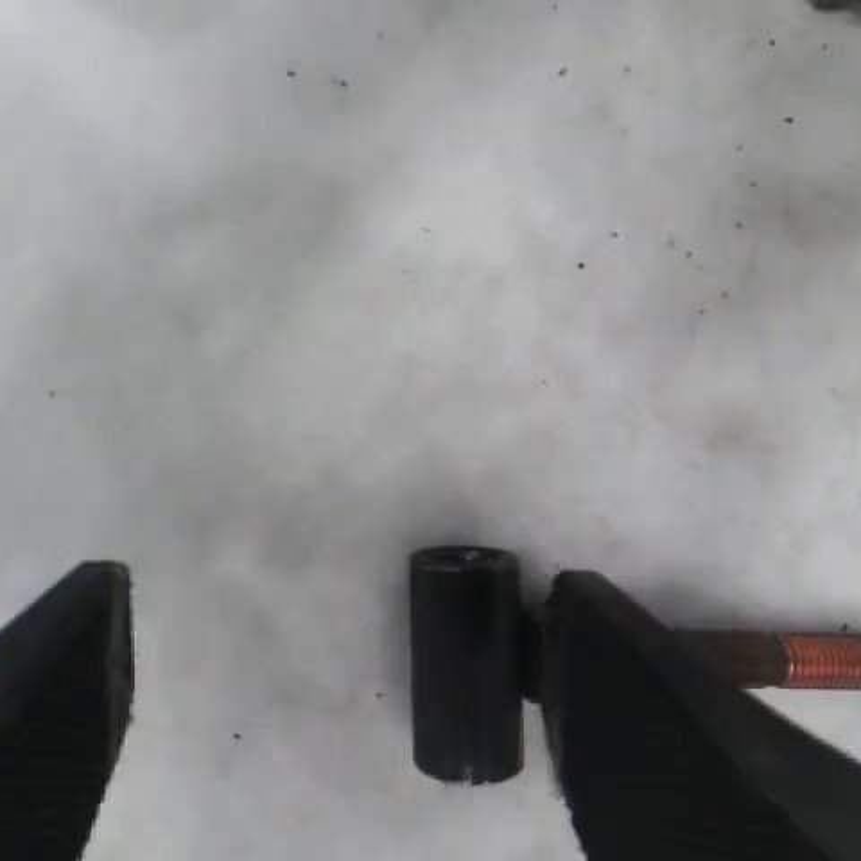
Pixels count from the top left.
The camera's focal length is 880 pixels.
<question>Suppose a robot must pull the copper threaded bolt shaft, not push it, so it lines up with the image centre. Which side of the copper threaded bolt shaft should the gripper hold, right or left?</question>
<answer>left</answer>
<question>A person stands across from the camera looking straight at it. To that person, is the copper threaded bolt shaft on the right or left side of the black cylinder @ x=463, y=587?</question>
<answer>left</answer>
